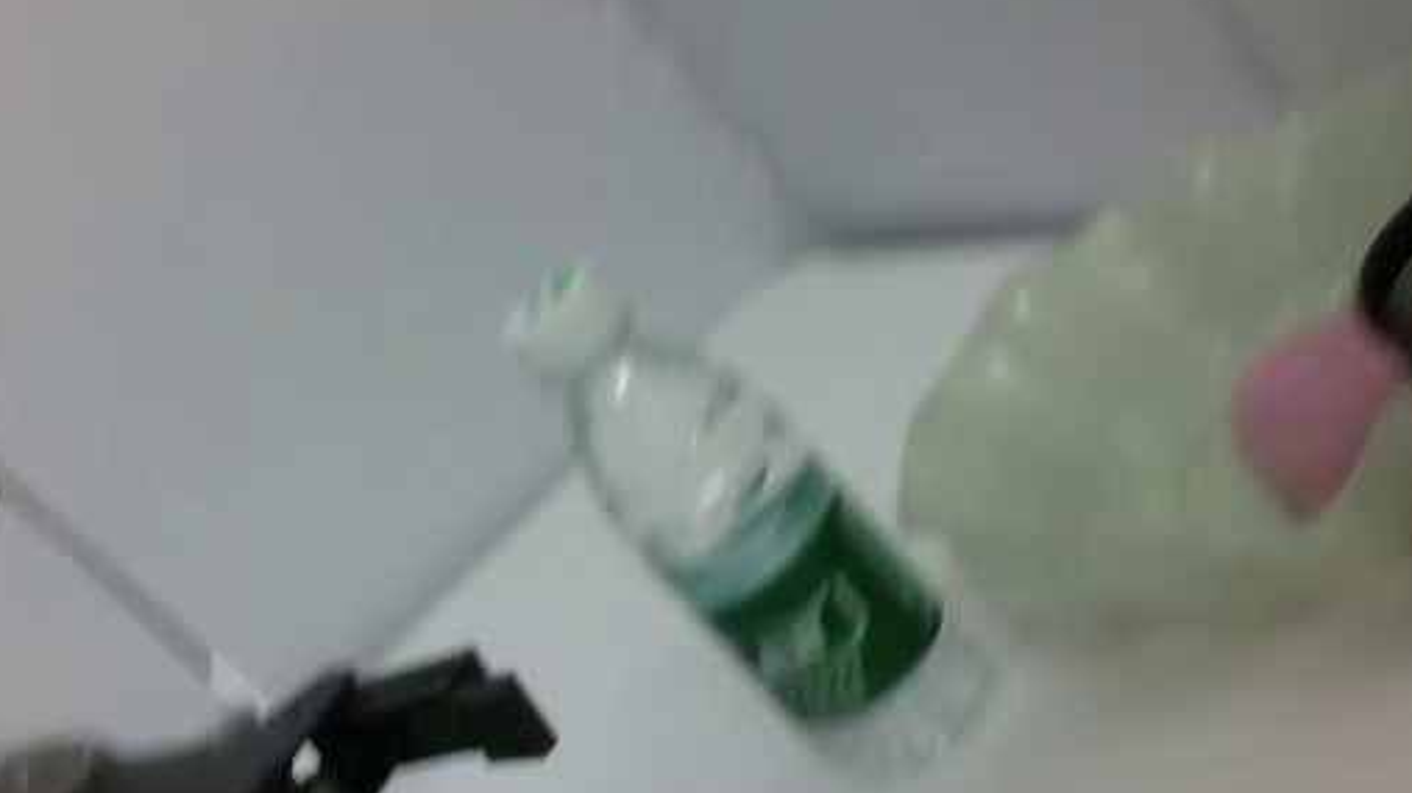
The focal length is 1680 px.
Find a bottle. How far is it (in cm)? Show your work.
Pixel: (697, 466)
Edge pixels: (540, 289), (944, 749)
Apparent span = sqrt((944 - 540)**2 + (749 - 289)**2) = 612 px
Real span ~ 17.8 cm
Depth = focal length * real span / apparent span = 1680 * 17.8 / 612 = 48.9 cm
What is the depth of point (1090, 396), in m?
0.547
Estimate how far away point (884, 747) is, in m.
0.489
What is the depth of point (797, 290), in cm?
90.4
